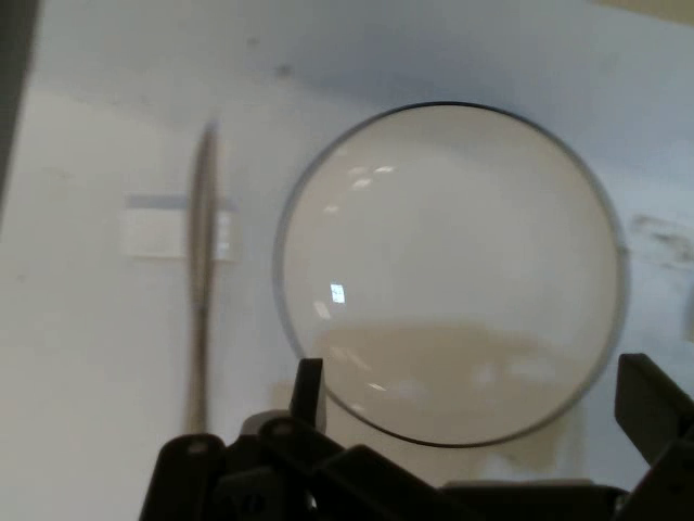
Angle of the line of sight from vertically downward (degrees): 15 degrees
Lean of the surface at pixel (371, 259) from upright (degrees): 87 degrees
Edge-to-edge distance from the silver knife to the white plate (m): 0.041 metres
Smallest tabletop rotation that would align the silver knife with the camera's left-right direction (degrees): 90 degrees
